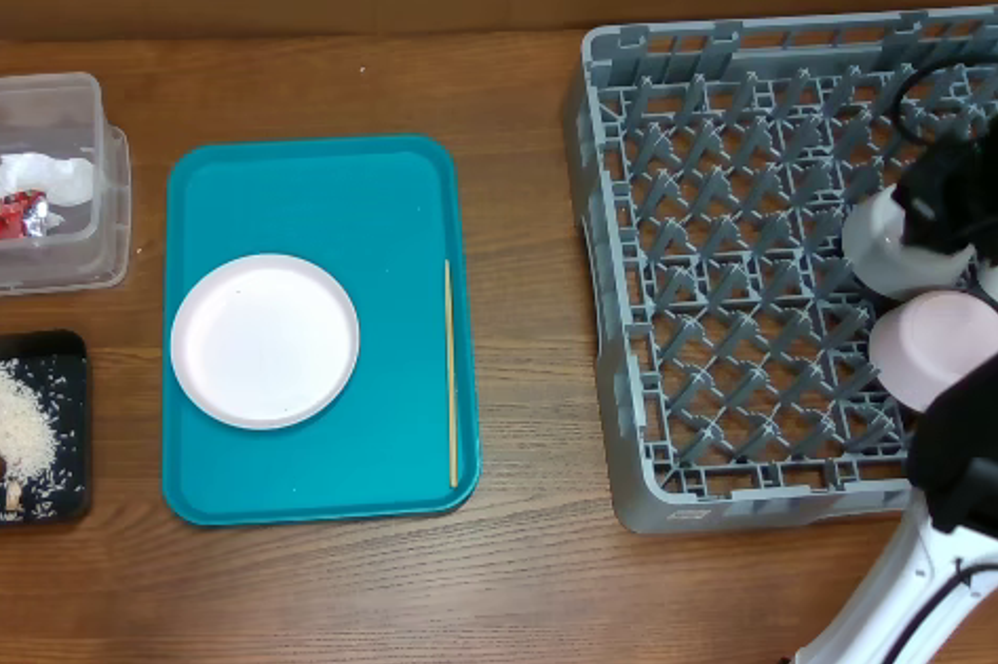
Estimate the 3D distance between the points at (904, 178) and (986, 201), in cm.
6.2
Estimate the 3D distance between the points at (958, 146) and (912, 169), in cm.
4.5
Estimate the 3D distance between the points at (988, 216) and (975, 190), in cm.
2.6
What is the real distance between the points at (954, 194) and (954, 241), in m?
0.046
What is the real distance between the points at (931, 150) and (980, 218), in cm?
6.7
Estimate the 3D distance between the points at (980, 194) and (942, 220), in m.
0.043
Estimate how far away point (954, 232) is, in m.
0.760
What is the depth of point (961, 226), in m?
0.739
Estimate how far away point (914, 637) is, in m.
0.609
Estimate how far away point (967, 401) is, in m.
0.542
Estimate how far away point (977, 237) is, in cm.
73.8
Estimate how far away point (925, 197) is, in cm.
74.4
